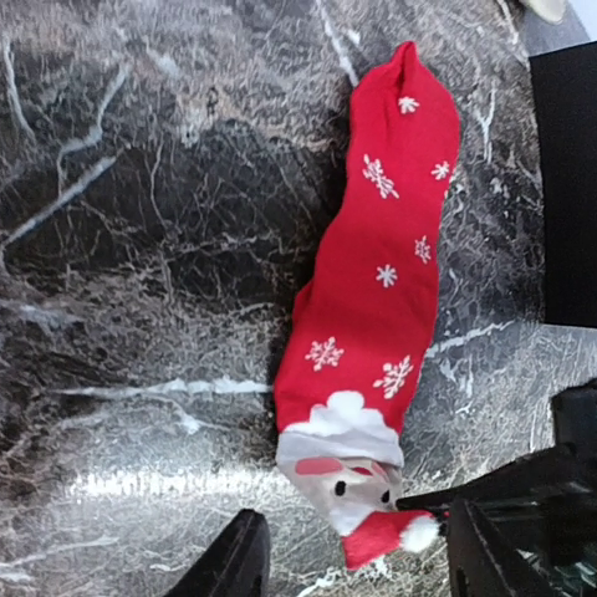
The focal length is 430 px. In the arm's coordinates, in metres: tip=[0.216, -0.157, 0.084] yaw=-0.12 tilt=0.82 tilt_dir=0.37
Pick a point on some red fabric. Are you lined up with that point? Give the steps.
Red fabric: at (379, 326)
Going straight down, the gripper lands at: (211, 432)
Error right in the image ≈ 0.075 m
Error up in the image ≈ 0.033 m
Image right, in the arm's axes = (cos(yaw), sin(yaw)) = (cos(-0.12), sin(-0.12)) = (0.993, -0.120)
Image up, in the arm's axes = (-sin(yaw), cos(yaw)) = (0.120, 0.993)
Move = error right × image right + error up × image up = 0.075 × (0.993, -0.120) + 0.033 × (0.120, 0.993) = (0.078, 0.024) m
Target = tip + move = (0.216, -0.157) + (0.078, 0.024) = (0.294, -0.133) m
Length of the move = √(0.078² + 0.024²) = 0.082 m
Lined up (within 0.02 m)? 0.082 ≥ 0.02, so no
